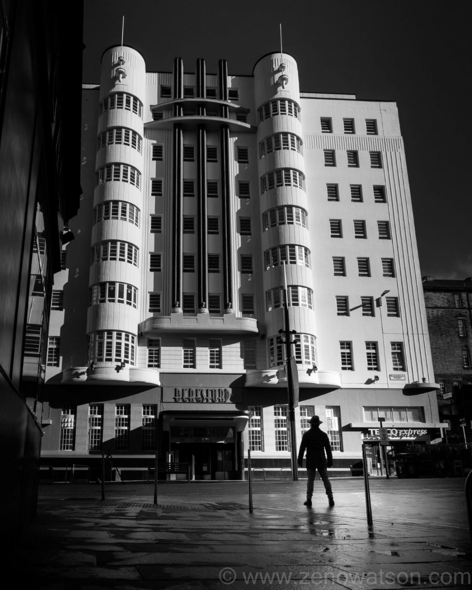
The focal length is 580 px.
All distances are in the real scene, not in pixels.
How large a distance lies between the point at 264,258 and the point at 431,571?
40785 millimetres

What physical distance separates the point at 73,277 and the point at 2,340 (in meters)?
39.5

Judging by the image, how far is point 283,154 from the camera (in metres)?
45.9

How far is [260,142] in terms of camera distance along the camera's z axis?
47688 millimetres

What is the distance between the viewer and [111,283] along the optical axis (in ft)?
136

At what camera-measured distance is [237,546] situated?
231 inches

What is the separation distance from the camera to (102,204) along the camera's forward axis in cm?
4344

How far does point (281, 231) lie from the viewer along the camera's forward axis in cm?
4388

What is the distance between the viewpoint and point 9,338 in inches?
224

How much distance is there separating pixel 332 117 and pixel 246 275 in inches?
663

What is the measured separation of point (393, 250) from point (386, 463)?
62.3 feet

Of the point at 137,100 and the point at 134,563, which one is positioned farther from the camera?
the point at 137,100

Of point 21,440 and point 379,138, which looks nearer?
point 21,440

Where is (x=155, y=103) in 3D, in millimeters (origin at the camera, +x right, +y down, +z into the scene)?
(-6673, -15953, 48625)

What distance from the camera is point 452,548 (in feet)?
18.2

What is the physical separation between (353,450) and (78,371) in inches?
797

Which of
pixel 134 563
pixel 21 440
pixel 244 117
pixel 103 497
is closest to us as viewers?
pixel 134 563

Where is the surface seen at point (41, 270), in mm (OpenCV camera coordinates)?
(-2978, -370, 8930)

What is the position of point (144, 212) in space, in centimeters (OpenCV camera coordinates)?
(-712, -644, 4559)

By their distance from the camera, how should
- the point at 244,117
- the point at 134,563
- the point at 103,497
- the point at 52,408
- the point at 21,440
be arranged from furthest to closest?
1. the point at 244,117
2. the point at 52,408
3. the point at 103,497
4. the point at 21,440
5. the point at 134,563

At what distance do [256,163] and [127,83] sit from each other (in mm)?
12053

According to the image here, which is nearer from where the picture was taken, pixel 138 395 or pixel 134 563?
pixel 134 563

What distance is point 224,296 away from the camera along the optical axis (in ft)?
143
